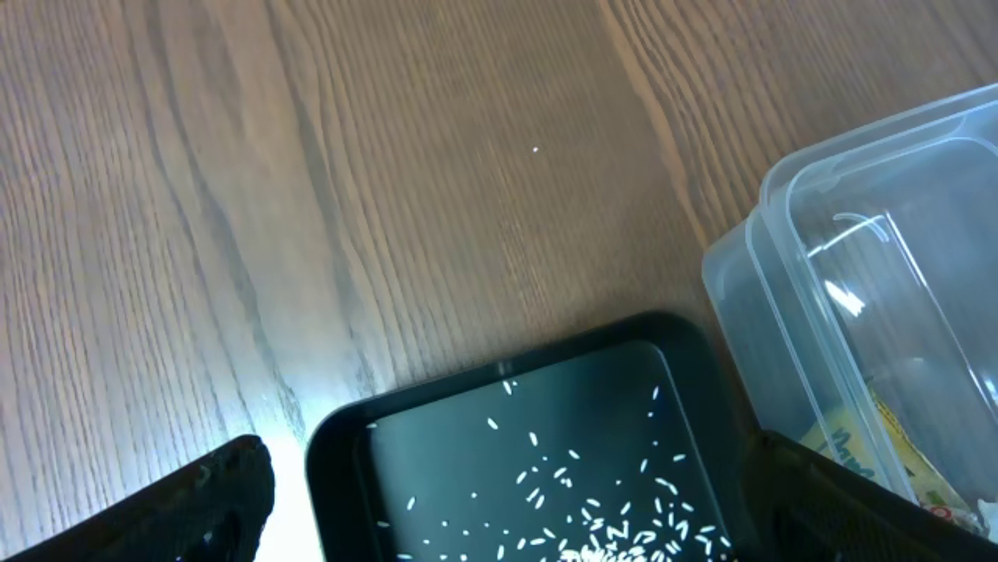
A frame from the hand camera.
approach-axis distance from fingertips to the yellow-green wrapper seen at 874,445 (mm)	55
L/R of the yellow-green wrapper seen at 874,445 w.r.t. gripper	right
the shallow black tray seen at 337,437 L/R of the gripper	left
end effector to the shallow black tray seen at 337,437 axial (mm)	119
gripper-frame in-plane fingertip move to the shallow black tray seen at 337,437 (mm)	81 to the left and 106 down
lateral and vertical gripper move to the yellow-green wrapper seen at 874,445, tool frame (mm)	123 to the right and 49 down
